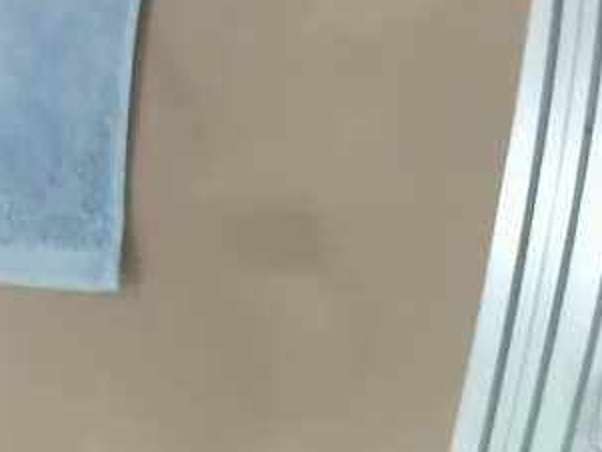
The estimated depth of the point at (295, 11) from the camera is 12 in.
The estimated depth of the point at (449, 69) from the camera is 12 in.
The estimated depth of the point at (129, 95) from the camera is 12 in.
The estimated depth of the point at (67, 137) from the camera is 12 in.
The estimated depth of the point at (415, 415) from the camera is 13 in.
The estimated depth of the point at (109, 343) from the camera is 13 in.
